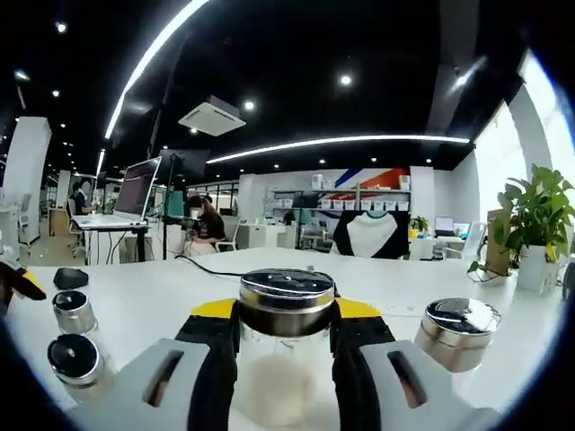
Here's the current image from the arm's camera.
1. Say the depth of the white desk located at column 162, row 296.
approx. 28.9 cm
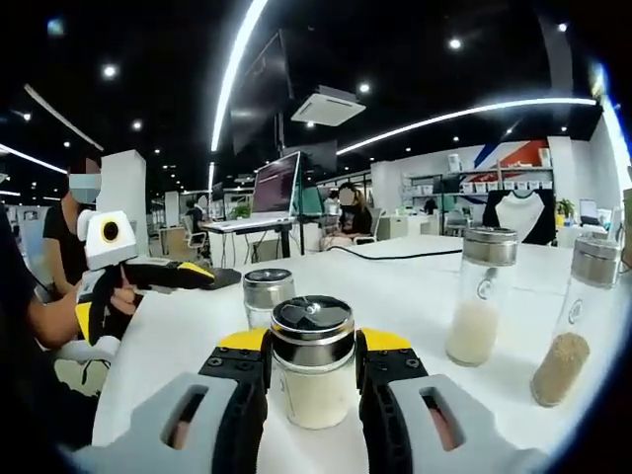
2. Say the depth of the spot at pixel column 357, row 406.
approx. 11.3 cm
